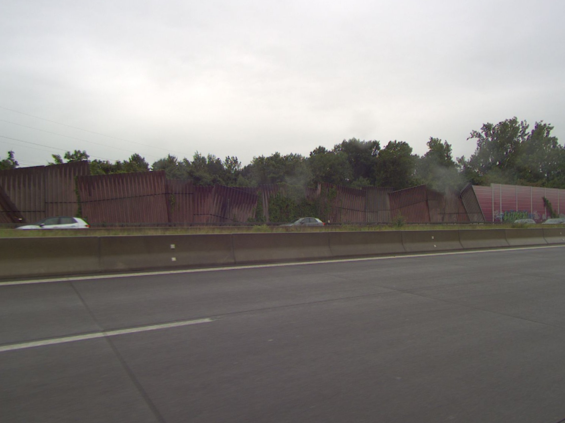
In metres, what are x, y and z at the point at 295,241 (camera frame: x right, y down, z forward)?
(0.38, 0.89, 12.28)

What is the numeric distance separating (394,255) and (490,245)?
7.17 meters

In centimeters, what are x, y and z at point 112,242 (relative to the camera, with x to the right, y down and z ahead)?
(-405, 72, 914)

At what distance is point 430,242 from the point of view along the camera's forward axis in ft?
52.0

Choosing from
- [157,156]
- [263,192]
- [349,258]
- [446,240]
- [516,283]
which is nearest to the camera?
[516,283]

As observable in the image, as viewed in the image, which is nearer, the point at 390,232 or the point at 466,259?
the point at 466,259

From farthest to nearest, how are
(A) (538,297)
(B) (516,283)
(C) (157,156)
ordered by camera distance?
(C) (157,156) → (B) (516,283) → (A) (538,297)

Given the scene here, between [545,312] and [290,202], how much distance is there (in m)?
32.3

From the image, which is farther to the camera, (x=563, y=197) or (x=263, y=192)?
(x=563, y=197)

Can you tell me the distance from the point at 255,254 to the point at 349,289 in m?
4.24

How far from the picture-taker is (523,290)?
7.82m

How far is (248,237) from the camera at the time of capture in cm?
1129

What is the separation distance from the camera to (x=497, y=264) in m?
11.5

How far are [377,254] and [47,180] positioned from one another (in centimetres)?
2384

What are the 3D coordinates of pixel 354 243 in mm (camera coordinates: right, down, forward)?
(2400, 1046, 13597)

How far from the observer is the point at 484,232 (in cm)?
1821

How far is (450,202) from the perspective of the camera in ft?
175

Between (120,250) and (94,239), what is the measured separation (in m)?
0.66

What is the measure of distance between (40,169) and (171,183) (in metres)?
9.48

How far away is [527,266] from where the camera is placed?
1111cm

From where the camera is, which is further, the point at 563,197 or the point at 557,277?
the point at 563,197

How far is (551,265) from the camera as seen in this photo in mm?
11674

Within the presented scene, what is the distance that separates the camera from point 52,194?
87.4ft
